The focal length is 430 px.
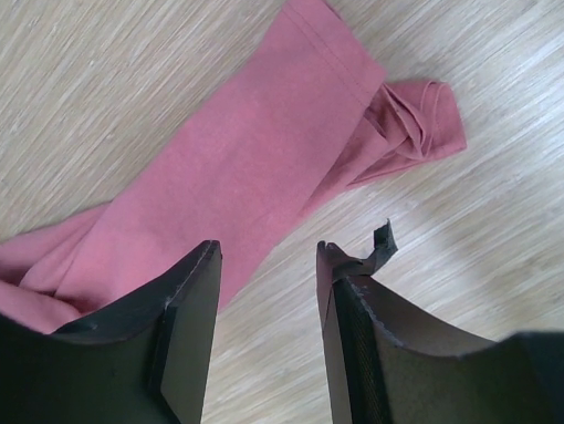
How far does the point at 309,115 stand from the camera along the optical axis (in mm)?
249

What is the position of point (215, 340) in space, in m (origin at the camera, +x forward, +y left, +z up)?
(0.368, 0.056, -0.108)

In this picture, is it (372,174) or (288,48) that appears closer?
(288,48)

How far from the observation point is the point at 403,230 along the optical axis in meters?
0.295

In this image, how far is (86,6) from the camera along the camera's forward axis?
314 mm

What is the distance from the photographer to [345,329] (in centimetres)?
9.6

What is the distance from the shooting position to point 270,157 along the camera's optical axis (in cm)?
26.4

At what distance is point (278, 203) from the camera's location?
0.272 metres

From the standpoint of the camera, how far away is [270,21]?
0.280 metres

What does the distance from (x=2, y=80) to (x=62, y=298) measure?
19.0 centimetres

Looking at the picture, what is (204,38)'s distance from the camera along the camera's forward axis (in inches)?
11.64

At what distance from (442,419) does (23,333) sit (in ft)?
0.150

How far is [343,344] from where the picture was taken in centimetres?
9.9

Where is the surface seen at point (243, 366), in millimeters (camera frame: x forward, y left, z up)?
(367, 32, -130)

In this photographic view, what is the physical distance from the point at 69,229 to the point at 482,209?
316 mm

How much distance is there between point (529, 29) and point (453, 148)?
77 millimetres

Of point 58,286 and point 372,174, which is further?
point 58,286

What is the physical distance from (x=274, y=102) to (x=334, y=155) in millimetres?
47

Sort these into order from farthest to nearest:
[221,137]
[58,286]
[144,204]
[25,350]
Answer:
[58,286], [144,204], [221,137], [25,350]

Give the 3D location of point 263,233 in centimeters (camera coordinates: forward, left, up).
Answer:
(28.0, 1.2, -1.3)

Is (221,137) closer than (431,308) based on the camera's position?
Yes

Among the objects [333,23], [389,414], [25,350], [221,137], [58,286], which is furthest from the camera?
[58,286]

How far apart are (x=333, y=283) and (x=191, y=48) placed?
24.1 cm
